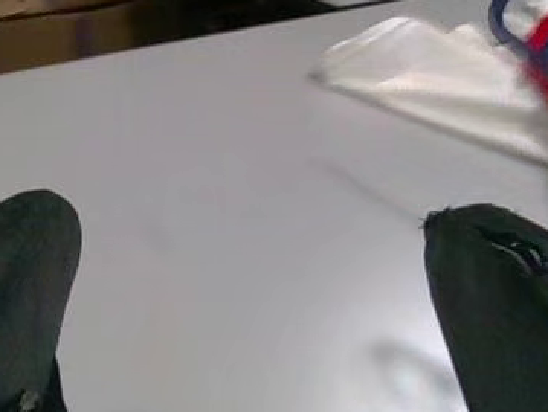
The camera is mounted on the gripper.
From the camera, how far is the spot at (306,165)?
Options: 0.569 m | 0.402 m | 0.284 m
0.402 m
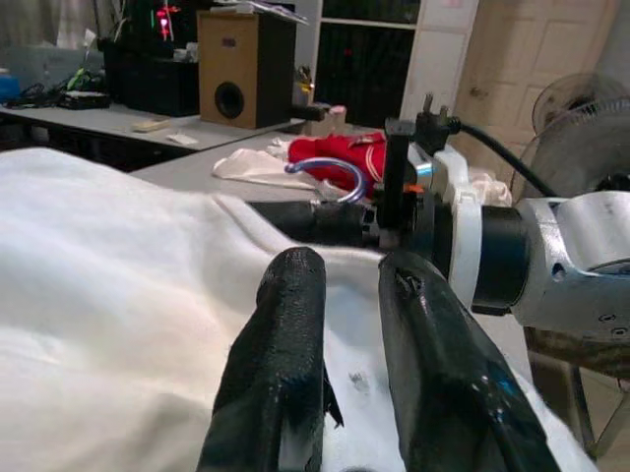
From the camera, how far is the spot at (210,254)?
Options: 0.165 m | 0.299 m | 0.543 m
0.165 m
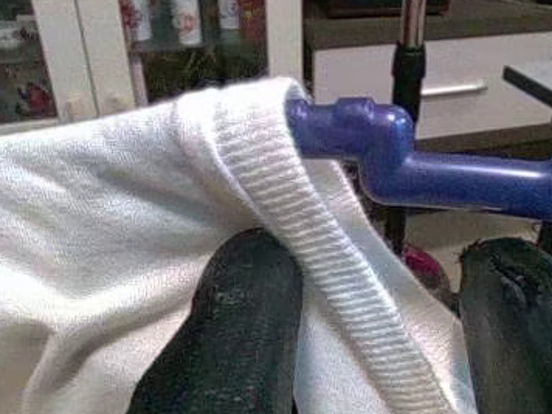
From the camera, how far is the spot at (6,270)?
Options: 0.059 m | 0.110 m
0.110 m
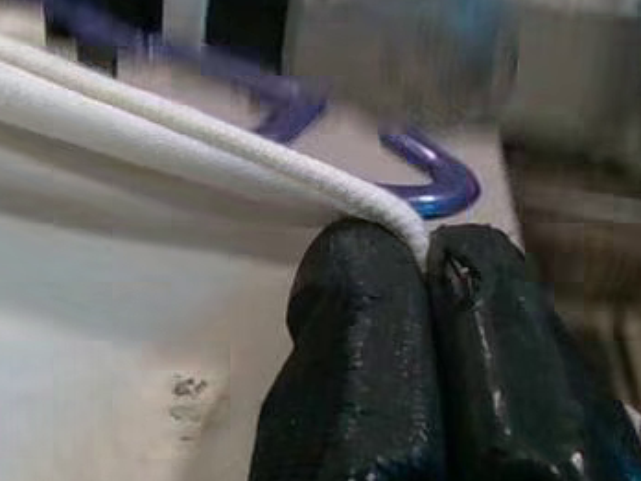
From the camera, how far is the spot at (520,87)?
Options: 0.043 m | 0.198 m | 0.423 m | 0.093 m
0.198 m
